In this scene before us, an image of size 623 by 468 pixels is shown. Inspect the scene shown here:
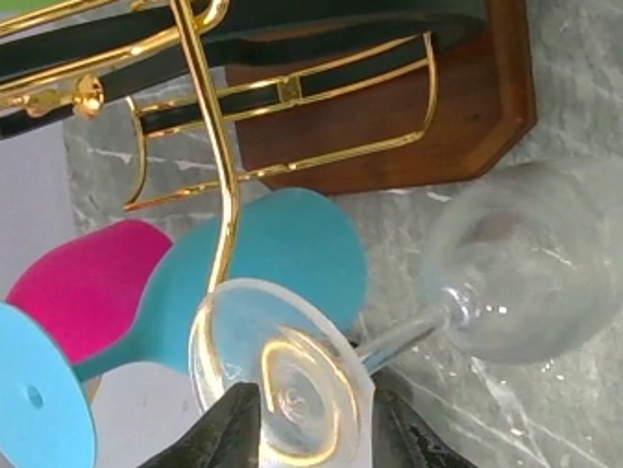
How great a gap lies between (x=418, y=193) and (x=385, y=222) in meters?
0.032

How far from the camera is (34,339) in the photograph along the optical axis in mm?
237

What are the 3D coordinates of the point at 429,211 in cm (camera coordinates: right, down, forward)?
(7.1, -1.3, 43.8)

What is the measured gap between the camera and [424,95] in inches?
16.05

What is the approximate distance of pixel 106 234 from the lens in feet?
1.467

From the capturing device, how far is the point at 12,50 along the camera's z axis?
0.197m

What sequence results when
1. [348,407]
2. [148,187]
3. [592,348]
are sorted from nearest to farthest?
1. [348,407]
2. [592,348]
3. [148,187]

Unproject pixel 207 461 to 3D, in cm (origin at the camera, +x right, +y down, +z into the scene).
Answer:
(-1.6, 3.4, 10.7)

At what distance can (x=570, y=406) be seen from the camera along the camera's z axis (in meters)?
0.401

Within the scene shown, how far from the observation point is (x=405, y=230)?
0.452 m

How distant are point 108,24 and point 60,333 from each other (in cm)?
22.7

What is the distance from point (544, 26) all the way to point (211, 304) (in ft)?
0.877

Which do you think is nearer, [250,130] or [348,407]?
[348,407]

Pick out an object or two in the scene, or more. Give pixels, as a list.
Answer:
- wine glass rack (472, 86)

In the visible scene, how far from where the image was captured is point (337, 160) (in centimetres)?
45.9

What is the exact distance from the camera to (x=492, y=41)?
0.380m

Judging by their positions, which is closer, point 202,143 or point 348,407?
point 348,407

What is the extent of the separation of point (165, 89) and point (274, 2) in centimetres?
38.0
